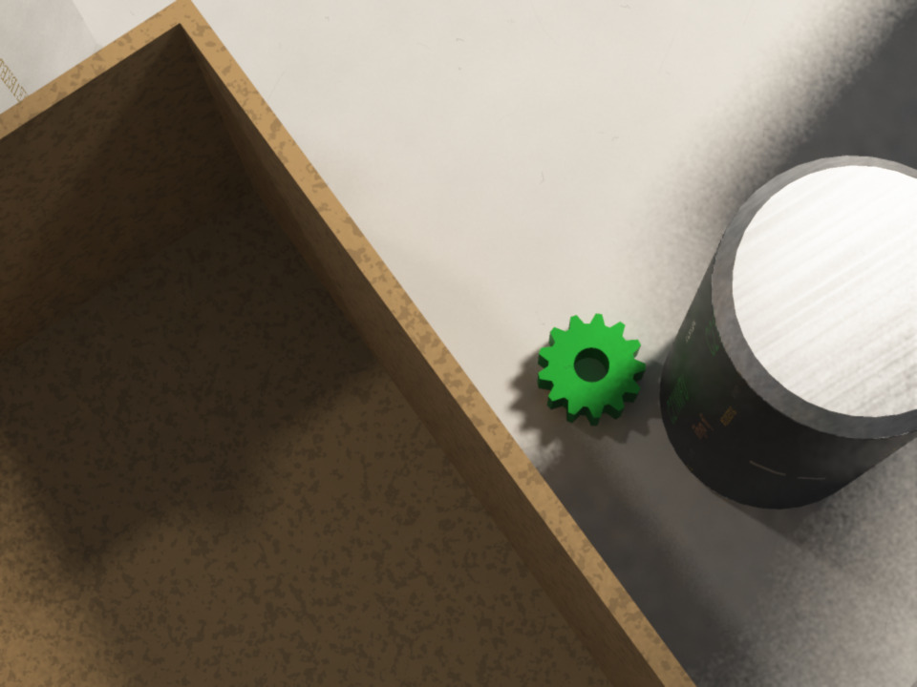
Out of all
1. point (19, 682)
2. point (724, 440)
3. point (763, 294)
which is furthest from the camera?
point (19, 682)

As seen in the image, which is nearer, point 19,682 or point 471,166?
point 19,682

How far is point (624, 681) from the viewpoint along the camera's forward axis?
15.82 inches

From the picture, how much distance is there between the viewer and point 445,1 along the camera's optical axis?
0.497m

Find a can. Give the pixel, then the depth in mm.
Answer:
[801,337], 342 mm

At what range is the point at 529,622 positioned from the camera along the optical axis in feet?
1.463

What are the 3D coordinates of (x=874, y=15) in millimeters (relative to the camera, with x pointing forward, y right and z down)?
(492, 132, -104)

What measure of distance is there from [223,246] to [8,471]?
0.093 metres

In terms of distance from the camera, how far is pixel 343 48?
0.493 metres

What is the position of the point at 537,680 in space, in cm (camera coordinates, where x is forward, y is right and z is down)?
(44.2, 2.2, 9.6)

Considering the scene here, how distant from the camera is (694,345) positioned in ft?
1.248

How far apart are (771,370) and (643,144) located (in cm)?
15.9

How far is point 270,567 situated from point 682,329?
0.139m

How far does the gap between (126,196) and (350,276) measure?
0.083 m

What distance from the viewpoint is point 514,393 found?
465mm

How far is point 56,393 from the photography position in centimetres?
46.5

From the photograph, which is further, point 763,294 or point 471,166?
point 471,166

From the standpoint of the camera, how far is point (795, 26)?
1.614ft
